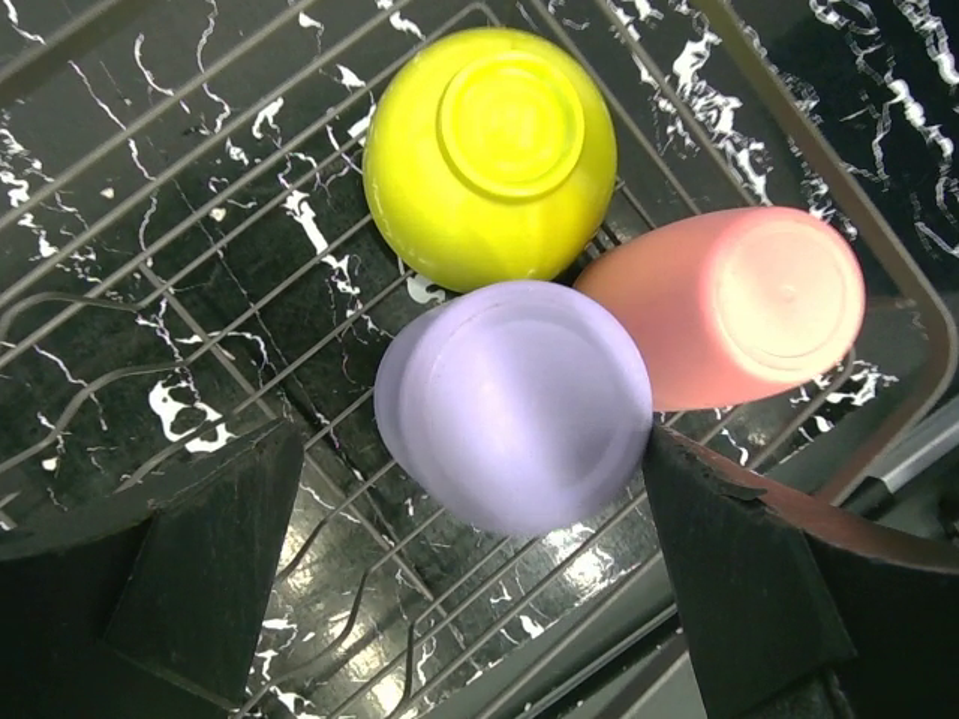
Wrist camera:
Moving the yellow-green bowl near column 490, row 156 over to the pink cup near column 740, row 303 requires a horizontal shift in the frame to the right.
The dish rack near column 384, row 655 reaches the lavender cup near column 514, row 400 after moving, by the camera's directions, 5.5cm right, 13.2cm up and 14.7cm back.
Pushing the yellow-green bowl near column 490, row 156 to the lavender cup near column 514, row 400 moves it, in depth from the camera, closer
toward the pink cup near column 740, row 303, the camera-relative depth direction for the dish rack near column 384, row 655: closer
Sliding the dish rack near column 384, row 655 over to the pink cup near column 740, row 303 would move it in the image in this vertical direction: up.
